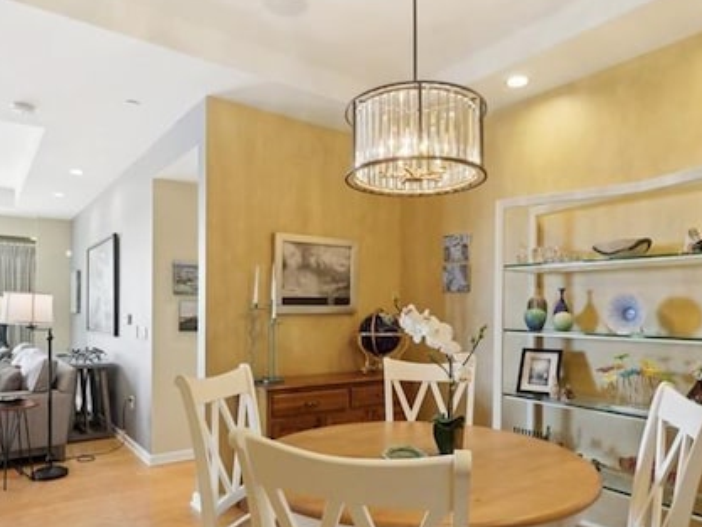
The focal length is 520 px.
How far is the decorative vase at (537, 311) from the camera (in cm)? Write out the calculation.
Edges: (541, 296), (530, 331)
Actual size ≈ 21.3 cm
Apparent size = √((541 − 530)² + (331 − 296)²) = 37 px
Depth = focal length × actual size / apparent size = 520 × 21.3 / 37 = 299.4 cm
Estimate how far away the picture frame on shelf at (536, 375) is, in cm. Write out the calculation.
Edges: (538, 348), (538, 397)
Actual size ≈ 28.0 cm
Apparent size = 397 − 348 = 49 px
Depth = focal length × actual size / apparent size = 520 × 28.0 / 49 = 297.1 cm
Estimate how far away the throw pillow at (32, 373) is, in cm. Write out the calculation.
Edges: (33, 348), (33, 392)
Actual size ≈ 36.3 cm
Apparent size = 392 − 348 = 44 px
Depth = focal length × actual size / apparent size = 520 × 36.3 / 44 = 429.0 cm
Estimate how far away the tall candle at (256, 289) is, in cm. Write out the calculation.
Edges: (257, 265), (255, 308)
Actual size ≈ 28.9 cm
Apparent size = √((257 − 255)² + (308 − 265)²) = 43 px
Depth = focal length × actual size / apparent size = 520 × 28.9 / 43 = 349.5 cm
